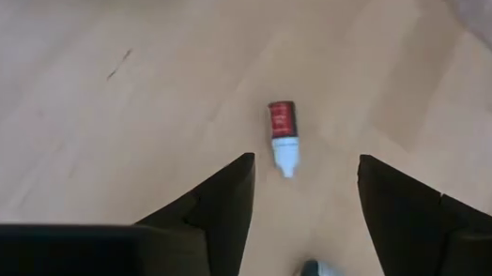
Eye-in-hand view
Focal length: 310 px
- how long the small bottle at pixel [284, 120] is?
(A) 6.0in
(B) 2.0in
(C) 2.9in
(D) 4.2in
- (B)
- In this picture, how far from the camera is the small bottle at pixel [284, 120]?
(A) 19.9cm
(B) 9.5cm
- (A)
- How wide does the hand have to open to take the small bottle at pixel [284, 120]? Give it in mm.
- 17mm
